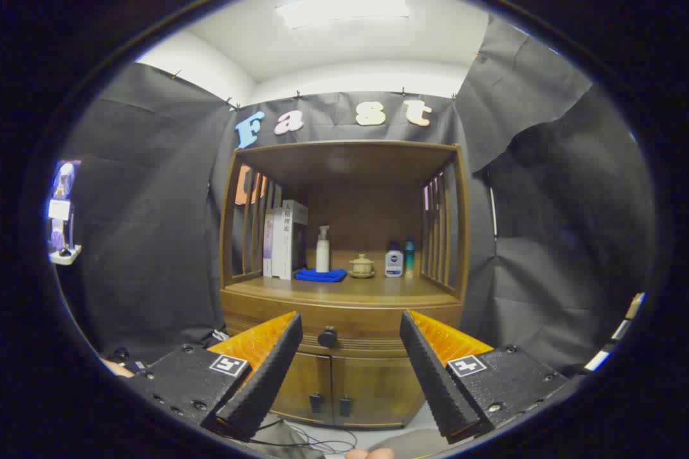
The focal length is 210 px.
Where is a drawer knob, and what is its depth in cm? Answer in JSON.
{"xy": [327, 338], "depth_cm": 32.4}
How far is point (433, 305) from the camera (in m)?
0.373
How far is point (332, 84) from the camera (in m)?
1.179
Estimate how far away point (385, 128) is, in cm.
110.4
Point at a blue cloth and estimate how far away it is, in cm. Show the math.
Location: (307, 275)
Edge pixels: (295, 276), (346, 275)
Size in pixels = √((346 − 295)² + (276 − 275)²) = 51 px
Real size ≈ 15.4 cm
Distance from the camera = focal length × real size / size in pixels = 210 × 15.4 / 51 = 63.4 cm
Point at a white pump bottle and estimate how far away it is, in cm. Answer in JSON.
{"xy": [321, 250], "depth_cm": 68.5}
